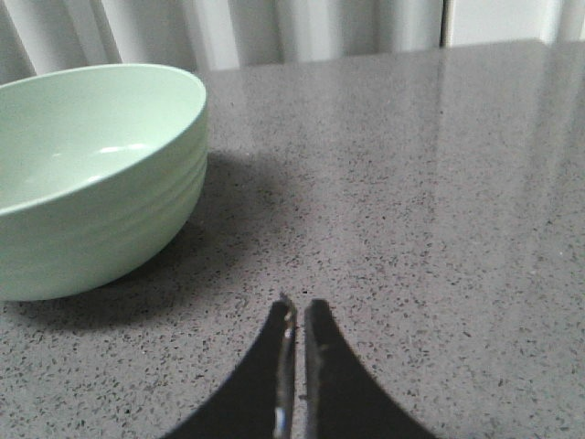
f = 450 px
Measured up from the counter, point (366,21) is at 0.04m.
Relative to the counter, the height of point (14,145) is 0.06m.
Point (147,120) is 0.06m above the counter.
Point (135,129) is 0.05m above the counter.
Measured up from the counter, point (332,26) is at 0.04m.
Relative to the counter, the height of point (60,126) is 0.06m.
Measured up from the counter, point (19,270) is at 0.06m.
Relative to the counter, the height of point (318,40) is 0.02m.
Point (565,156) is 0.00m above the counter.
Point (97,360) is 0.00m above the counter.
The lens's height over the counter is 0.19m.
